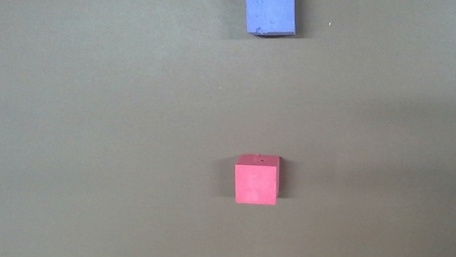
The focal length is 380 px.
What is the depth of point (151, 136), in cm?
59.5
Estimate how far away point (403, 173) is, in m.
0.593
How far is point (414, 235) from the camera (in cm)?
62.3
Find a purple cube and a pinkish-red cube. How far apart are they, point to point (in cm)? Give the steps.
Purple cube: pixel (269, 9), depth ≈ 47.8 cm
Pinkish-red cube: pixel (259, 180), depth ≈ 54.6 cm
Difference in the image plane ≈ 21.8 cm
Depth difference = 54.6 - 47.8 = 6.8 cm
Straight-line distance = √(difference in the image plane² + depth difference²) = √(21.8² + 6.8²) = 22.8 cm
